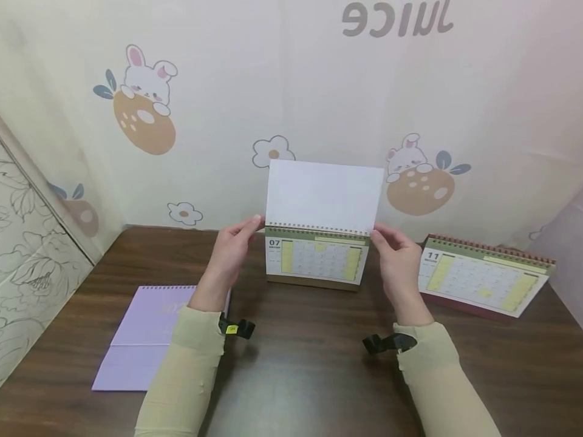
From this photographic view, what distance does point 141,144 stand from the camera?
1.877 feet

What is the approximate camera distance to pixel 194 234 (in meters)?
0.716

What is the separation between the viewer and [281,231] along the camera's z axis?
519mm

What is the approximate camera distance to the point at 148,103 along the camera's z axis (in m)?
0.486

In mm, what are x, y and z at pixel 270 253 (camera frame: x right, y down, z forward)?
(-41, 77, 552)

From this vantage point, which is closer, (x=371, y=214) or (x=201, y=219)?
(x=371, y=214)

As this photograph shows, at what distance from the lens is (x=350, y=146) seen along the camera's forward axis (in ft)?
1.775

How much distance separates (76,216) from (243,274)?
1.187ft

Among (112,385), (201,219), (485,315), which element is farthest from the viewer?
(201,219)

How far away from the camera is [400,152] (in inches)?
21.60

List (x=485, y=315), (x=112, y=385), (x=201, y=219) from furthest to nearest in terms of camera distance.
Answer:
1. (x=201, y=219)
2. (x=485, y=315)
3. (x=112, y=385)

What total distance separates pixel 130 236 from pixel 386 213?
2.086 ft

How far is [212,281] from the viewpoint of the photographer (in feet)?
1.362

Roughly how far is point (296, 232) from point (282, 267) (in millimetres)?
99

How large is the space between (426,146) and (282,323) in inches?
18.05

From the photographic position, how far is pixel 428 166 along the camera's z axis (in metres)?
0.557

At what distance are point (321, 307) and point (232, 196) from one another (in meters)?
0.325

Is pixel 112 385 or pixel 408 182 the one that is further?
pixel 408 182

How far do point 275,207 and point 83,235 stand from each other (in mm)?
428

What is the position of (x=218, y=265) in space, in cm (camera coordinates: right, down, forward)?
(-11.0, 7.9, 42.7)

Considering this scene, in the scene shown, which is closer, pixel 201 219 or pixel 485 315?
pixel 485 315

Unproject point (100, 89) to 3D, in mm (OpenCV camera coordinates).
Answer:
(-344, -258, 507)

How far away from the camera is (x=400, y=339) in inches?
15.92
